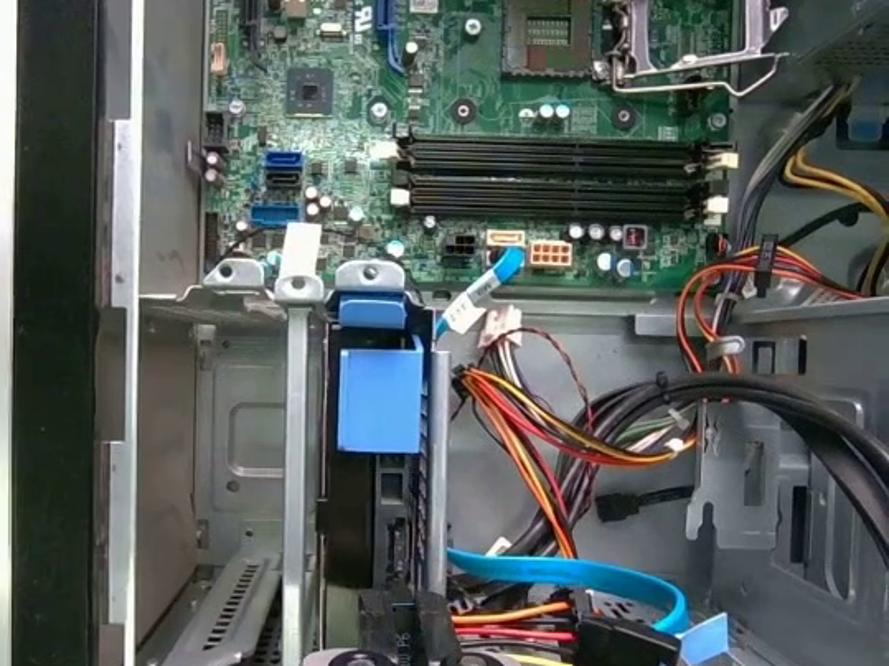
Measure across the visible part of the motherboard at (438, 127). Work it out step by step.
Real span: about 24.6 cm
Endpoints: (205, 127), (729, 127)
Span in pixels = 729 - 205 = 524 px
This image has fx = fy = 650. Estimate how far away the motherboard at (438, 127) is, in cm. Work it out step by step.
Distance from the camera = focal length * real span / span in pixels = 650 * 24.6 / 524 = 30.5 cm
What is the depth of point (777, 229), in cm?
31.6
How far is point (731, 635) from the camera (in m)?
0.283
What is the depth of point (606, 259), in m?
0.299
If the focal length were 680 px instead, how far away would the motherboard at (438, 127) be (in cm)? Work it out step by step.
Distance from the camera = focal length * real span / span in pixels = 680 * 24.6 / 524 = 31.9 cm
